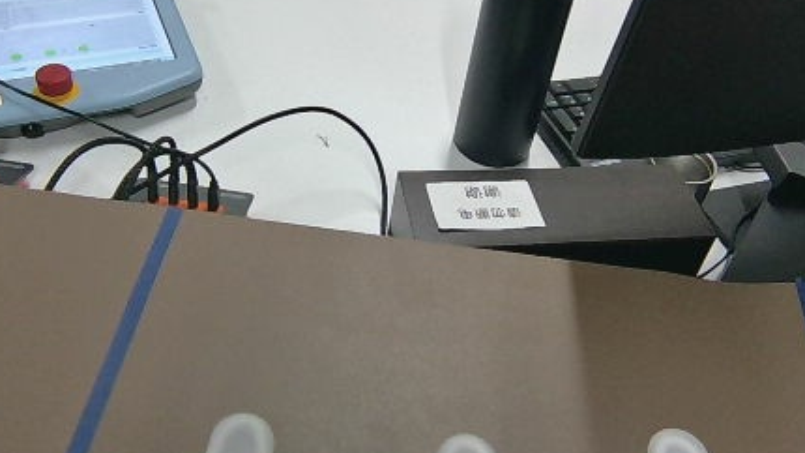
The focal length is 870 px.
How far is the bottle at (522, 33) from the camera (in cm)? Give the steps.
Physical size ≈ 6.5 cm
Endpoints: (479, 21), (558, 43)
Size in pixels = √((558 − 479)² + (43 − 21)²) = 82 px
Distance = focal length × physical size / size in pixels = 870 × 6.5 / 82 = 69.0 cm
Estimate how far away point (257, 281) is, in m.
0.51
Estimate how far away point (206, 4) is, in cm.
90.4
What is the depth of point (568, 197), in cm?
64.8
